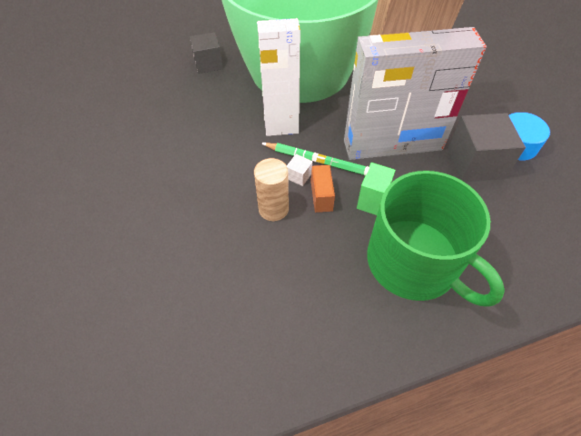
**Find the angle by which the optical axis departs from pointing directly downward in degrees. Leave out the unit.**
34

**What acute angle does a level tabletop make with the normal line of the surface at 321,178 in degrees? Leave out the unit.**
90

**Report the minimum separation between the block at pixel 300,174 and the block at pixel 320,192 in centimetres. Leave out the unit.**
0.5

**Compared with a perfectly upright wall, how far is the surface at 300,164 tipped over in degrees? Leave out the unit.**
90

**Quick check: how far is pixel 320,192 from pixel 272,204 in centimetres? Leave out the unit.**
5.0

